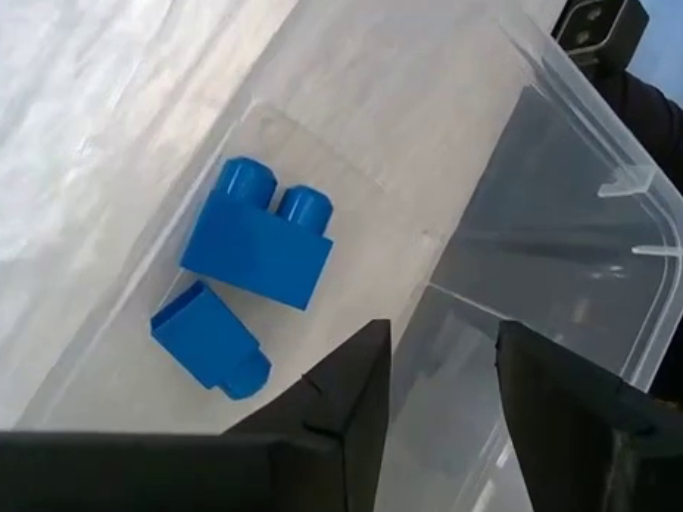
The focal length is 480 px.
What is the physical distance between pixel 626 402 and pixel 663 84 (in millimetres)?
1829

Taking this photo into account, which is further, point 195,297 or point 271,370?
point 271,370

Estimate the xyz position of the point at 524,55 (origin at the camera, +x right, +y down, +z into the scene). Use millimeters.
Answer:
(55, -60, 139)

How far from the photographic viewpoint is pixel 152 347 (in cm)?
25.3

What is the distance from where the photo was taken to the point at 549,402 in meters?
0.071

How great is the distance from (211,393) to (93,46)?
18.0 cm

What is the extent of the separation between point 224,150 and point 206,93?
0.029 metres

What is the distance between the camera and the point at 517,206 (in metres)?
0.267

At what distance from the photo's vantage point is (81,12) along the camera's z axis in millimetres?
224

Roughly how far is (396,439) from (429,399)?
0.034m

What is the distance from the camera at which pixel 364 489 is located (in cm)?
7.7

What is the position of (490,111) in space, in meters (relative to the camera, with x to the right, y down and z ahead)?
(0.099, -0.096, 0.309)

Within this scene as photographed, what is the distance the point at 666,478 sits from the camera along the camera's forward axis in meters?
0.044

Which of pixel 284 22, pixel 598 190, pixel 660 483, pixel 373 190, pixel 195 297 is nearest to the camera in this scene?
pixel 660 483

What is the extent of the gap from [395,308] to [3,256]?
20.2 cm

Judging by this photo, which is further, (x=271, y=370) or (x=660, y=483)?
(x=271, y=370)

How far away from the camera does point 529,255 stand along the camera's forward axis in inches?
9.71

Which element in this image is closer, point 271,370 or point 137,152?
point 137,152

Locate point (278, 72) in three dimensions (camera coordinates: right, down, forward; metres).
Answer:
(-0.033, -0.097, 0.258)

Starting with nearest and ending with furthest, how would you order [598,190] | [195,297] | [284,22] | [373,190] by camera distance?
[598,190]
[195,297]
[284,22]
[373,190]

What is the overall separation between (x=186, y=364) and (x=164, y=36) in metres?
0.156

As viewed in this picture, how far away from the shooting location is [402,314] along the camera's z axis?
30.3 centimetres

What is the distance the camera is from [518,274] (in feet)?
0.822
